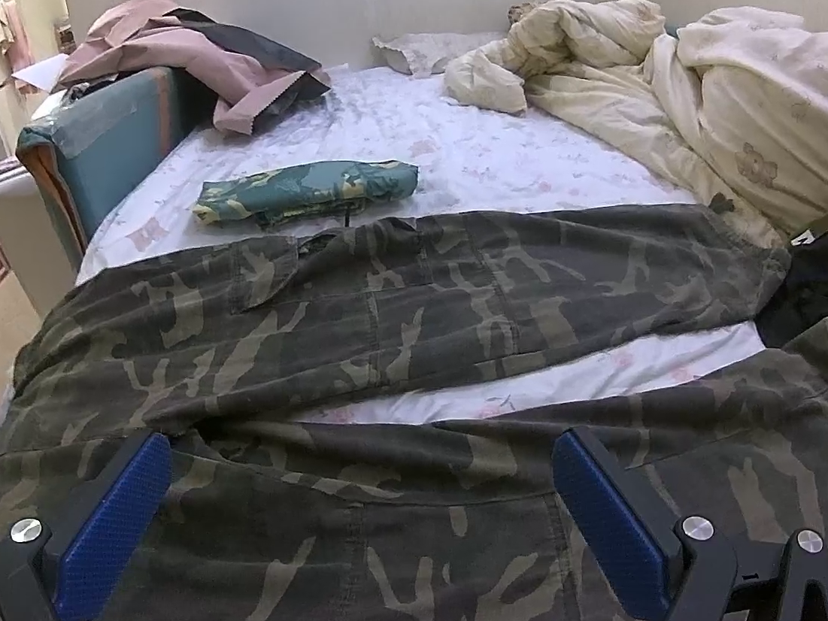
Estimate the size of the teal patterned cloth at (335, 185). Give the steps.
True span ≈ 31.1 cm
Edge pixels: (193, 210), (418, 172)
Span in the image = sqrt((418 - 193)^2 + (210 - 172)^2) = 228 px
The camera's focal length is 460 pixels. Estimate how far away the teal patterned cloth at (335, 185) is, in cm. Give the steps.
Depth = focal length * true span / span in the image = 460 * 31.1 / 228 = 62.7 cm
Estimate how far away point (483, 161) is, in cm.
70.8
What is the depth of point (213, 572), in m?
0.243
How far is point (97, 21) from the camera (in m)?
1.256
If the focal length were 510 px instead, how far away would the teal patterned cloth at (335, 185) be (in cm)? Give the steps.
Depth = focal length * true span / span in the image = 510 * 31.1 / 228 = 69.6 cm
